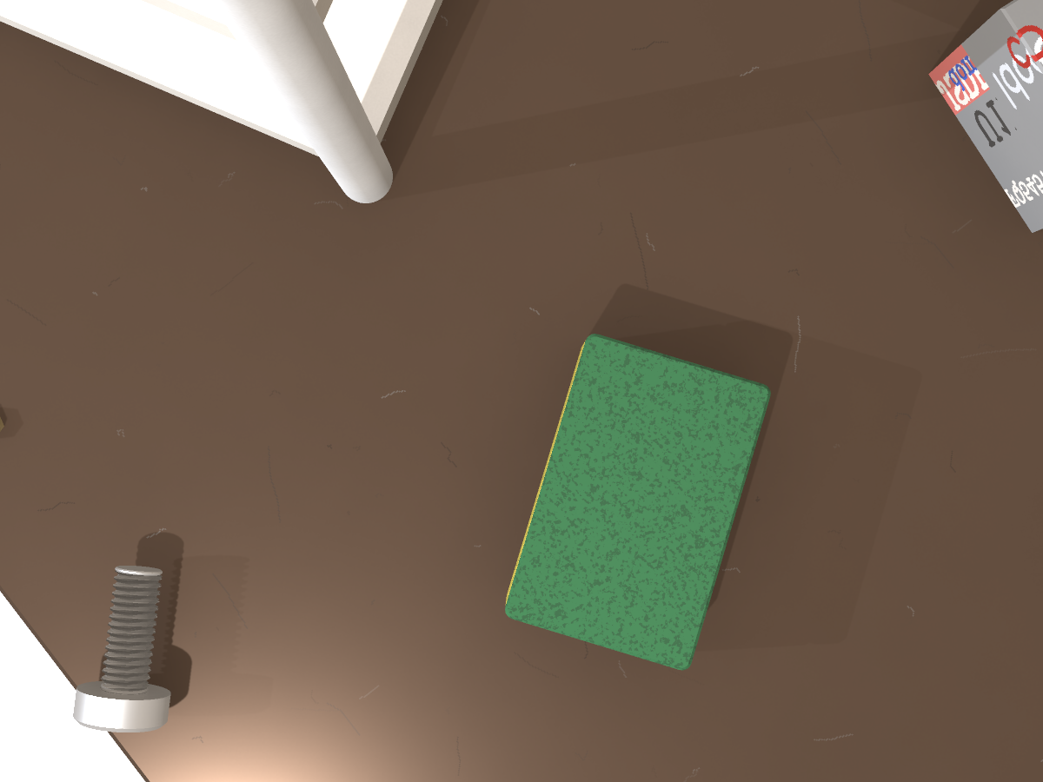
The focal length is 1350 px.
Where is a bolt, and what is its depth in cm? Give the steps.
Position in the image: (127, 661)
Endpoints: (118, 731), (139, 567)
Apparent size = sqrt((139 - 118)**2 + (731 - 567)**2) = 165 px
Physical size ~ 5.3 cm
Depth = focal length * physical size / apparent size = 1350 * 5.3 / 165 = 43.4 cm
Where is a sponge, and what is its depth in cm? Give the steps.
Position in the image: (637, 501)
Endpoints: (594, 643), (680, 358)
Apparent size = sqrt((680 - 594)**2 + (643 - 358)**2) = 298 px
Physical size ~ 9.5 cm
Depth = focal length * physical size / apparent size = 1350 * 9.5 / 298 = 43.0 cm
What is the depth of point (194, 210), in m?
0.47
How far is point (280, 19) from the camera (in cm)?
27.4
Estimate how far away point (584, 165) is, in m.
0.47
